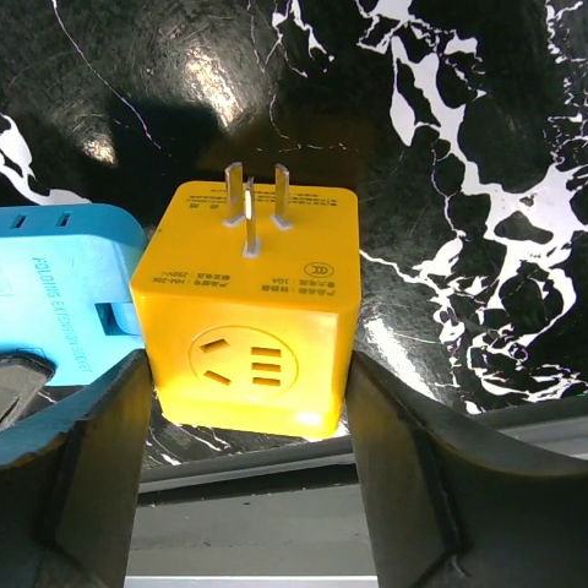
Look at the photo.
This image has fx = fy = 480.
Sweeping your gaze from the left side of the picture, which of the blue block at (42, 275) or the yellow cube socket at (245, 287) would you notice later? The yellow cube socket
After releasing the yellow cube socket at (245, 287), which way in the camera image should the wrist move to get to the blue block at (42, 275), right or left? Left
